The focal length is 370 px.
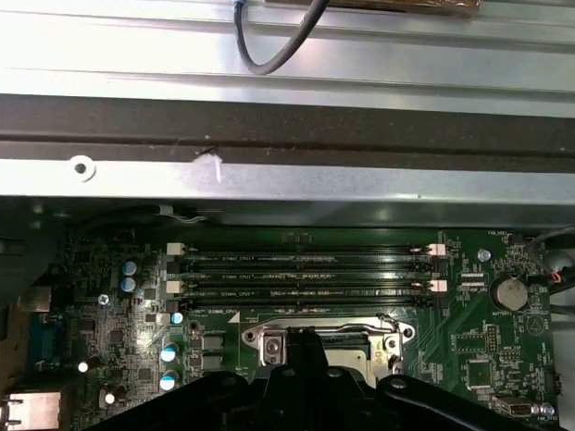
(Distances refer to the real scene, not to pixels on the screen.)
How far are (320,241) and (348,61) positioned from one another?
14.0cm

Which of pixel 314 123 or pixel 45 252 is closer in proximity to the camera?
pixel 314 123

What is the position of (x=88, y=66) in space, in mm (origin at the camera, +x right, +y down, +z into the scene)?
(-136, -102, 248)

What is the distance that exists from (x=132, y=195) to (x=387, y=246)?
182 mm

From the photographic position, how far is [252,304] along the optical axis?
0.215 metres

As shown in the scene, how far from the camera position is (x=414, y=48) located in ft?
0.910

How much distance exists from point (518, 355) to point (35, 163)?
0.271 meters

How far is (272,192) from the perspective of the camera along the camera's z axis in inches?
2.81

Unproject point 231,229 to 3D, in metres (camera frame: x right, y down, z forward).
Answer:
(-0.033, 0.009, 0.217)

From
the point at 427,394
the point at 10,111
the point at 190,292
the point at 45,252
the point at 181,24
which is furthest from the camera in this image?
the point at 181,24

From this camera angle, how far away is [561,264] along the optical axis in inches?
10.06

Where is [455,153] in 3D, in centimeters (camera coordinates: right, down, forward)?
(3.4, -1.3, 7.6)

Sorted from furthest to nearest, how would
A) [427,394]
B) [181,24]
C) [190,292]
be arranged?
[181,24] → [190,292] → [427,394]

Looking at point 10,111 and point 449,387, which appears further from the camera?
point 449,387

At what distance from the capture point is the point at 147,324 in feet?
0.684

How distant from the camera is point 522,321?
233 millimetres

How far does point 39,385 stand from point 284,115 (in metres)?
0.193

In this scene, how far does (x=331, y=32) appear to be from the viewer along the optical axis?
27.1 centimetres

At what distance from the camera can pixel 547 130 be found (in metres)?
0.078

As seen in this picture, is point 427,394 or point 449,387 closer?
point 427,394

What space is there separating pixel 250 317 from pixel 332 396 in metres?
0.121

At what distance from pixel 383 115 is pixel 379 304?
0.170 m

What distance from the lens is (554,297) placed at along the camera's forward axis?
0.831ft
